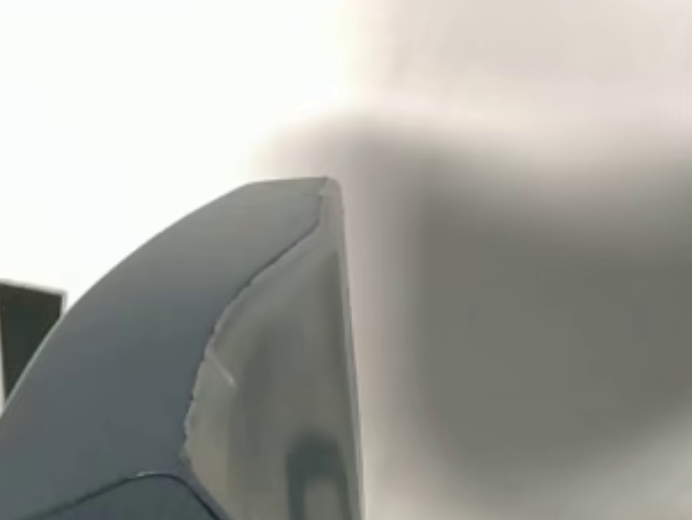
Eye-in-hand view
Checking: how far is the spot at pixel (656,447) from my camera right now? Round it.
Close to 24 cm.
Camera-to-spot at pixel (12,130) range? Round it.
Around 22 cm.
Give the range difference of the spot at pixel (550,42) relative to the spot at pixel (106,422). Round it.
About 12 cm further away.
